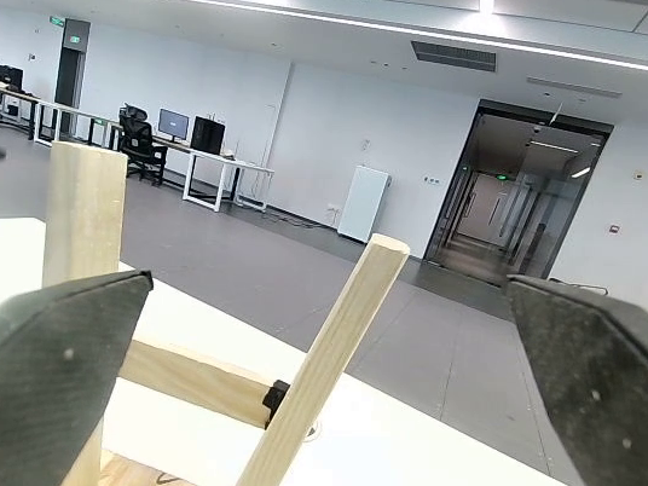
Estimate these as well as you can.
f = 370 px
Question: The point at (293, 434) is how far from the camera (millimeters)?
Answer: Depth: 176 millimeters.

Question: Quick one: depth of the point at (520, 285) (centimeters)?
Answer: I'd say 8.4 centimeters.

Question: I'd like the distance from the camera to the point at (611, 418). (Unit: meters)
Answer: I'd say 0.057 meters.

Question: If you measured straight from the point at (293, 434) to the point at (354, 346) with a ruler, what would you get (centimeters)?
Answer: Straight line: 5.4 centimeters.

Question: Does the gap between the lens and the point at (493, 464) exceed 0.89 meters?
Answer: No.

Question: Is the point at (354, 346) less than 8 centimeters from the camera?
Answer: No.

